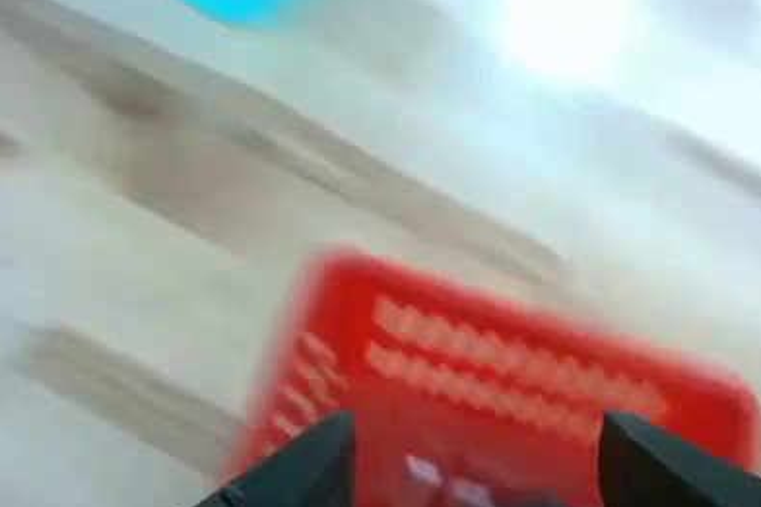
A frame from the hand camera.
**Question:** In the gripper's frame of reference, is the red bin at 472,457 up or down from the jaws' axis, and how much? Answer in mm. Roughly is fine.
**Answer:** down: 48 millimetres

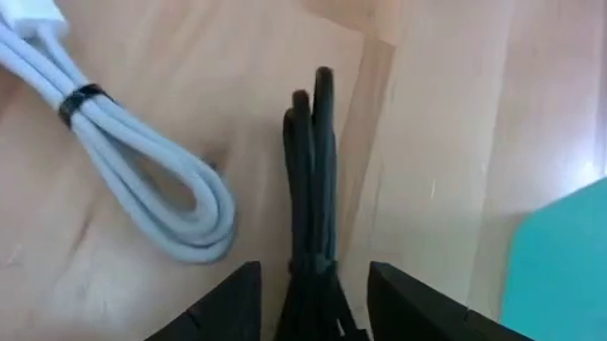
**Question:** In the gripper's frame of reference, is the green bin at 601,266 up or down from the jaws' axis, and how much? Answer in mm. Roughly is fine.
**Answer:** up: 8 millimetres

